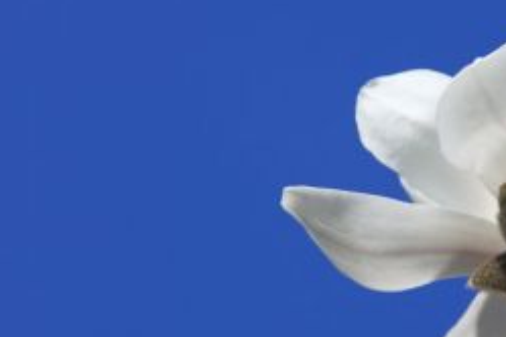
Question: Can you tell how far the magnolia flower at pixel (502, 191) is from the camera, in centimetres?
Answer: Close to 36 cm.

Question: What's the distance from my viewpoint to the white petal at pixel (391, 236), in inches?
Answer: The depth is 14 in.

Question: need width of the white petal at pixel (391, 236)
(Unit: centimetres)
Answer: Best guess: 2 cm.

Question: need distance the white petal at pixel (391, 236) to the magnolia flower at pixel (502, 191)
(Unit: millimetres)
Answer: Roughly 25 mm.

